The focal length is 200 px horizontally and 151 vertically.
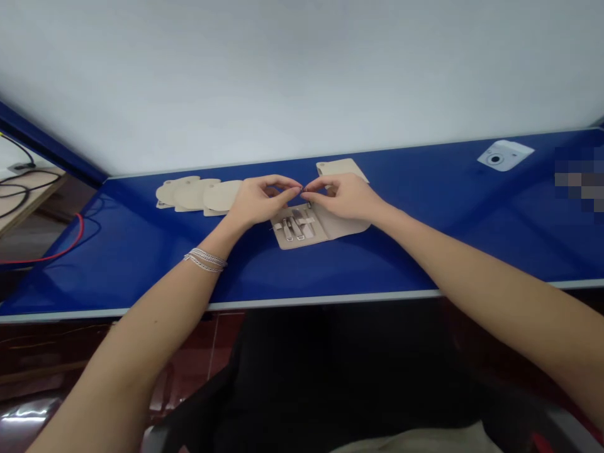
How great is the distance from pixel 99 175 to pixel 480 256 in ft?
2.374

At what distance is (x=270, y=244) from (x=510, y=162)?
1.458 ft

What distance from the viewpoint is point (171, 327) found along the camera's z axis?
0.200 metres

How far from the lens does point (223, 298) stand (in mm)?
255

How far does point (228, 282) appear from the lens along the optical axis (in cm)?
26.9

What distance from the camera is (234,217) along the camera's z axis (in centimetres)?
25.6

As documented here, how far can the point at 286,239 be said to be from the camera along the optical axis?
1.002 ft

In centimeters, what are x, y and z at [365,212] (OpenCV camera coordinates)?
(8.2, -2.4, 26.5)

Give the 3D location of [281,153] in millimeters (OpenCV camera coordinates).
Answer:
(-63, -289, 592)

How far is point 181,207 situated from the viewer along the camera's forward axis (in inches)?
14.22

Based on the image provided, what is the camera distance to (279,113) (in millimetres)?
610

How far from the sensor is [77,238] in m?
0.329

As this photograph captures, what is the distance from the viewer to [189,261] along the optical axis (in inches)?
9.03

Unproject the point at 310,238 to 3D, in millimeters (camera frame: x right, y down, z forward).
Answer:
(12, 24, 304)
